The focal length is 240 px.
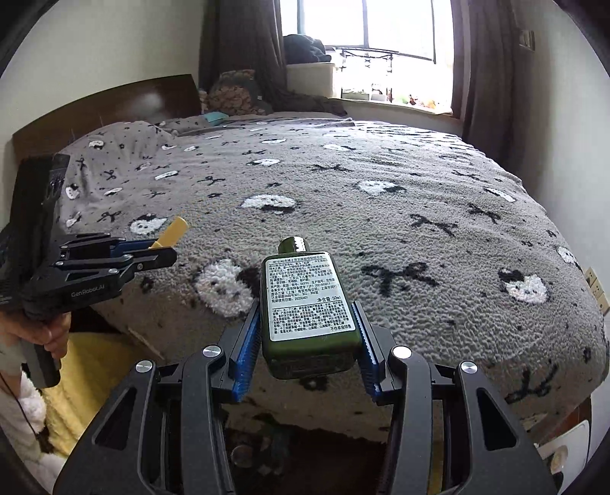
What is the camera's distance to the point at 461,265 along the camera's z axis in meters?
0.246

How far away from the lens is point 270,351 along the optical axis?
8.2 cm

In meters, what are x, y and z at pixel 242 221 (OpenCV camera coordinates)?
(-0.093, -0.044, 0.346)

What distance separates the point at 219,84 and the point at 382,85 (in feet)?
4.627

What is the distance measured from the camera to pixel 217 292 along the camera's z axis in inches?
9.40

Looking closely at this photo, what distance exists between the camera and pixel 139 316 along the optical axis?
259mm

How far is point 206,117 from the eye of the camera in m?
1.292

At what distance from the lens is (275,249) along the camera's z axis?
0.936ft

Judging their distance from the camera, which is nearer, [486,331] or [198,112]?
[486,331]

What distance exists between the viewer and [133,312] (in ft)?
0.864

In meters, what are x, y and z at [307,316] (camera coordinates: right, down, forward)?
(0.002, 0.027, 0.093)

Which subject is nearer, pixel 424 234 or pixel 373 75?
pixel 424 234

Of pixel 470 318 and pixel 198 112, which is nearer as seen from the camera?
pixel 470 318

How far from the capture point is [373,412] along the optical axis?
185mm

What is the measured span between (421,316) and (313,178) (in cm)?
35.7

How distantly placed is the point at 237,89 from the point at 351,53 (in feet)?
3.433

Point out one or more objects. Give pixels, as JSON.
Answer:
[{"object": "bright window", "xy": [366, 38]}, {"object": "dark wooden headboard", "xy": [110, 106]}]
